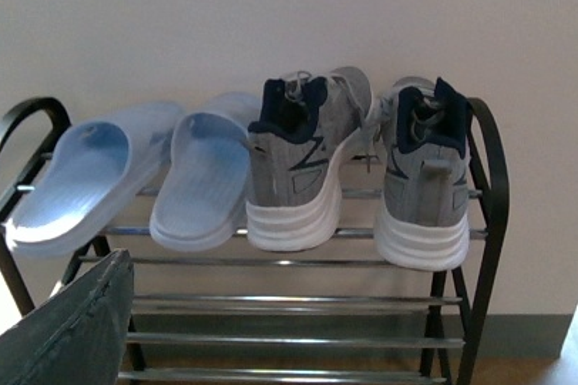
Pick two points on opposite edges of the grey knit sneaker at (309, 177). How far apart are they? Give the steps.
Physical span: about 14.3 cm
Edges: (308, 246), (311, 77)
Apparent span = sqrt((311 - 308)^2 + (246 - 77)^2) = 169 px
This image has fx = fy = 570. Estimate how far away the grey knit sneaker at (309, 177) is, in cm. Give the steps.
Depth = focal length * physical span / apparent span = 570 * 14.3 / 169 = 48.2 cm
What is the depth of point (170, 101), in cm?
66.9
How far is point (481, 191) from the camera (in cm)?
49.5
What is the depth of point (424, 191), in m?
0.408
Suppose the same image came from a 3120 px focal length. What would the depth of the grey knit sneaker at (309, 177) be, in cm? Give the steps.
Depth = focal length * physical span / apparent span = 3120 * 14.3 / 169 = 264.0 cm
